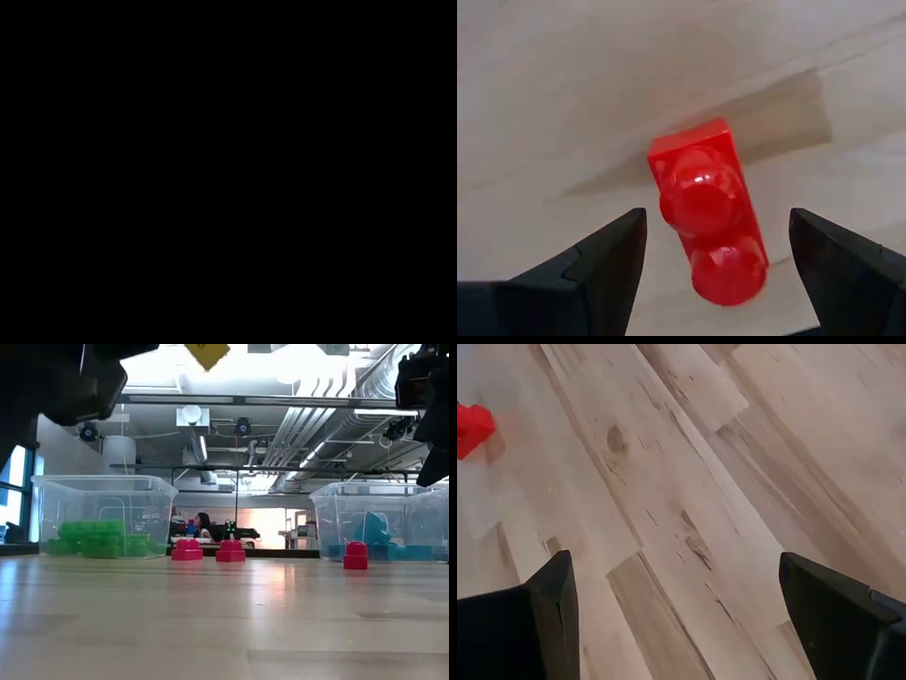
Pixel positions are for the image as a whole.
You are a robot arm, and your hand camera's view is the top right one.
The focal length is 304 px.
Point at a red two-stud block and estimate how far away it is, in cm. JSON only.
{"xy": [706, 214], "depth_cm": 9.0}
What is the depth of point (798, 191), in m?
0.132
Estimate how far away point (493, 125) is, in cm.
12.2
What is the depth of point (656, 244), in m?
0.145
